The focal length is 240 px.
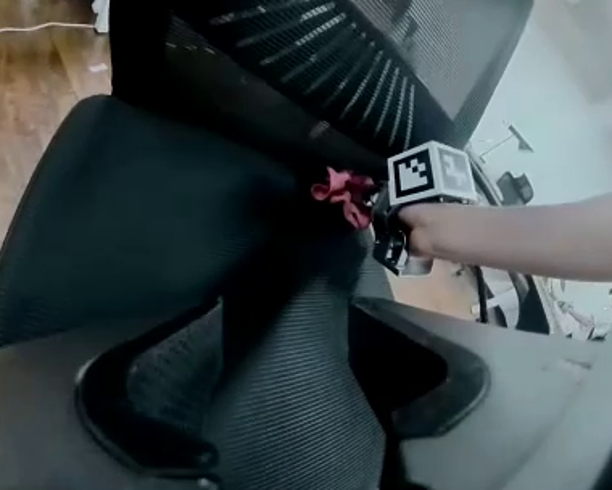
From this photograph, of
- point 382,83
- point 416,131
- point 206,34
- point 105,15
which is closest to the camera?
point 206,34

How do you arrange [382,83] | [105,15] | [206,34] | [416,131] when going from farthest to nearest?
[105,15], [416,131], [382,83], [206,34]

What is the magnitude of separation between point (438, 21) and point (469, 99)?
13.4 cm

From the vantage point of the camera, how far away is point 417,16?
18.9cm

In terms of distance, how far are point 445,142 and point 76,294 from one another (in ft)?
1.499

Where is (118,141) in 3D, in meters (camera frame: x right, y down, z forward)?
(-0.180, -0.091, 0.178)

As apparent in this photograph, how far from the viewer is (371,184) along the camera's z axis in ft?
1.168

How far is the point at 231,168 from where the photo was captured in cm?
26.9

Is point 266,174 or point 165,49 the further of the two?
point 266,174

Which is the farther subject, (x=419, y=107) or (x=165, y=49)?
(x=419, y=107)

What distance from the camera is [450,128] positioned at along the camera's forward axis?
308 mm

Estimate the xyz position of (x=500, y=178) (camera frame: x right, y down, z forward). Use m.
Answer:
(1.989, -0.566, 2.083)

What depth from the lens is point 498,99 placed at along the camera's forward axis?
173.9 centimetres

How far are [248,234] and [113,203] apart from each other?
0.135 meters

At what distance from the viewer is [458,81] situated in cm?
26.8

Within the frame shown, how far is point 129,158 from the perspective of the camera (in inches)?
7.21

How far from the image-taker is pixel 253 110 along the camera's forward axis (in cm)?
24.8

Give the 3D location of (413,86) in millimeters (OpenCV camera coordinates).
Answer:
(142, -193, 253)

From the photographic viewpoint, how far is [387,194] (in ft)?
0.975

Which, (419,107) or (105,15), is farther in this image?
(105,15)

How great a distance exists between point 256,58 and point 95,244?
0.213 meters

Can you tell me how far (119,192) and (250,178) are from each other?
0.154 meters

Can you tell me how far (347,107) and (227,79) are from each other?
0.472 feet
